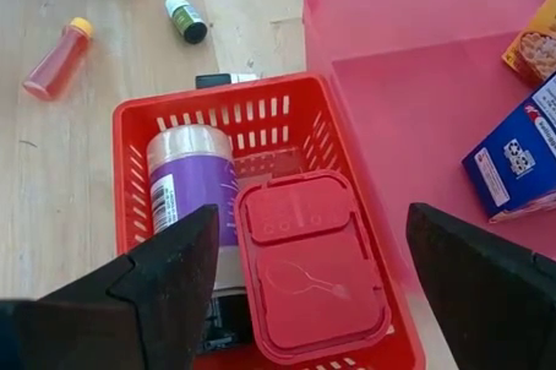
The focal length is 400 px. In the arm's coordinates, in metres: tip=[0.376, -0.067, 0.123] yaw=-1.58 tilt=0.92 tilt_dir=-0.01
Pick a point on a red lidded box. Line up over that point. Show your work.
Red lidded box: at (308, 254)
Spot straight below the gripper: (301, 260)
Error right in the picture ~ 0.002 m
Error up in the picture ~ 0.002 m
Picture right, in the arm's axes = (cos(yaw), sin(yaw)) = (cos(-1.58), sin(-1.58)) = (-0.009, -1.000)
Picture up, in the arm's axes = (-sin(yaw), cos(yaw)) = (1.000, -0.009)
Move = error right * picture right + error up * picture up = 0.002 * (-0.009, -1.000) + 0.002 * (1.000, -0.009) = (0.002, -0.002) m
New position = tip + move = (0.376, -0.067) + (0.002, -0.002) = (0.378, -0.069) m
Distance to move = sqrt(0.002**2 + (-0.002)**2) = 0.003 m
Lined up to begin with (within 0.02 m)? 0.003 < 0.02, so yes
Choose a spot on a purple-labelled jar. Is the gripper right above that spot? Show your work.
Purple-labelled jar: at (180, 194)
Spot straight below the gripper: (301, 260)
Error right in the picture ~ -0.055 m
Error up in the picture ~ 0.041 m
Picture right, in the arm's axes = (cos(yaw), sin(yaw)) = (cos(-1.58), sin(-1.58)) = (-0.009, -1.000)
Picture up, in the arm's axes = (-sin(yaw), cos(yaw)) = (1.000, -0.009)
Move = error right * picture right + error up * picture up = -0.055 * (-0.009, -1.000) + 0.041 * (1.000, -0.009) = (0.041, 0.055) m
New position = tip + move = (0.376, -0.067) + (0.041, 0.055) = (0.417, -0.012) m
Distance to move = sqrt(0.041**2 + 0.055**2) = 0.069 m
Lined up (within 0.02 m)? 0.069 >= 0.02, so no
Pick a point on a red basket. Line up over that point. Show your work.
Red basket: at (301, 130)
Spot straight below the gripper: (301, 260)
Error right in the picture ~ 0.007 m
Error up in the picture ~ 0.096 m
Picture right, in the arm's axes = (cos(yaw), sin(yaw)) = (cos(-1.58), sin(-1.58)) = (-0.009, -1.000)
Picture up, in the arm's axes = (-sin(yaw), cos(yaw)) = (1.000, -0.009)
Move = error right * picture right + error up * picture up = 0.007 * (-0.009, -1.000) + 0.096 * (1.000, -0.009) = (0.096, -0.008) m
New position = tip + move = (0.376, -0.067) + (0.096, -0.008) = (0.472, -0.075) m
Distance to move = sqrt(0.096**2 + (-0.008)**2) = 0.096 m
Lined up to begin with (within 0.02 m)? 0.096 >= 0.02, so no
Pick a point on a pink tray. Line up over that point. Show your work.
Pink tray: at (418, 88)
Spot straight below the gripper: (301, 260)
Error right in the picture ~ 0.095 m
Error up in the picture ~ 0.149 m
Picture right, in the arm's axes = (cos(yaw), sin(yaw)) = (cos(-1.58), sin(-1.58)) = (-0.009, -1.000)
Picture up, in the arm's axes = (-sin(yaw), cos(yaw)) = (1.000, -0.009)
Move = error right * picture right + error up * picture up = 0.095 * (-0.009, -1.000) + 0.149 * (1.000, -0.009) = (0.148, -0.096) m
New position = tip + move = (0.376, -0.067) + (0.148, -0.096) = (0.524, -0.163) m
Distance to move = sqrt(0.148**2 + (-0.096)**2) = 0.176 m
Lined up to begin with (within 0.02 m)? 0.176 >= 0.02, so no
